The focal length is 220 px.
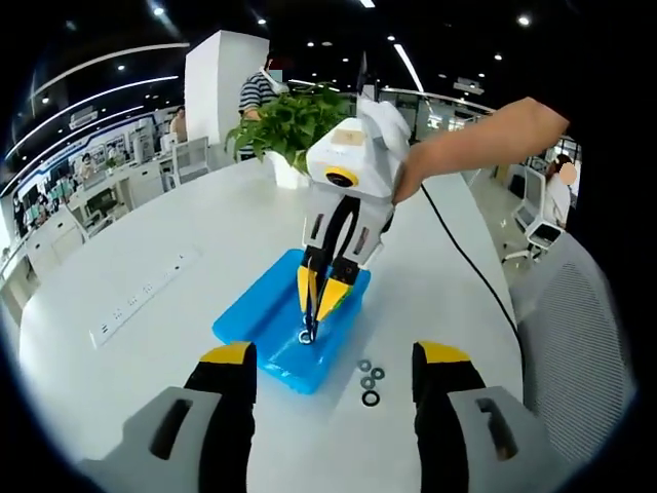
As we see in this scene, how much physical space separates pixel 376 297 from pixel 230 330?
202 millimetres

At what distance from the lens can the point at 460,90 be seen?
3.78 meters

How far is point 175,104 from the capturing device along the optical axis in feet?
11.29

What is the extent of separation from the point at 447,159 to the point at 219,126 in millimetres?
3082

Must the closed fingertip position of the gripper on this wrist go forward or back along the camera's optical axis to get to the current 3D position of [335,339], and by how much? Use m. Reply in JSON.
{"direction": "forward", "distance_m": 0.082}

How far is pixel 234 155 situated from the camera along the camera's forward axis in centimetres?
51.3

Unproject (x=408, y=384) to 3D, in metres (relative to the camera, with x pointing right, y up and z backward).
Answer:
(0.082, -0.151, -0.193)

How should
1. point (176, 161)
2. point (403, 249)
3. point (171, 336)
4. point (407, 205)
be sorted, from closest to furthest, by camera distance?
point (171, 336)
point (403, 249)
point (407, 205)
point (176, 161)

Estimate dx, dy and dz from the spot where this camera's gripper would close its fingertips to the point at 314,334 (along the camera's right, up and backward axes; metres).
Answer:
(-0.024, -0.037, -0.109)

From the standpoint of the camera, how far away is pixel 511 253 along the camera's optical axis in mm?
1699

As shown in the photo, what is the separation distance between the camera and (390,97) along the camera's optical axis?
15.422 ft

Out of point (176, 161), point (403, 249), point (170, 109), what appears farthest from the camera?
point (170, 109)

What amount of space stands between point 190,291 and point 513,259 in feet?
8.04

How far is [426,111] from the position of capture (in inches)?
179.76

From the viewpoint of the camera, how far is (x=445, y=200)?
0.65 meters

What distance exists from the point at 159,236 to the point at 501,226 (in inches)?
126.36

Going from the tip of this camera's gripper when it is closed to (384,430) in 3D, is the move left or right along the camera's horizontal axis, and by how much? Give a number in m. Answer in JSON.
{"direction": "right", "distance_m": 0.047}

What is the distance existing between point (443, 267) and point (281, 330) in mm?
297

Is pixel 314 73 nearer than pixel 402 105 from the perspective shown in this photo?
Yes

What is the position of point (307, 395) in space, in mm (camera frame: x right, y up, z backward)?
(-26, -153, -185)

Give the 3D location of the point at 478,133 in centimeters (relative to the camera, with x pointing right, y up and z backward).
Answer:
(17.4, 13.6, -18.8)

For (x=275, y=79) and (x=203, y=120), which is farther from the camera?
(x=203, y=120)

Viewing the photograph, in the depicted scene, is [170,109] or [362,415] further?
[170,109]

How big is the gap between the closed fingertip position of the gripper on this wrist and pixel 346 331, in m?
0.14

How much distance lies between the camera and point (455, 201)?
0.65 m

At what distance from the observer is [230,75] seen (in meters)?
2.04

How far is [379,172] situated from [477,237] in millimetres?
449
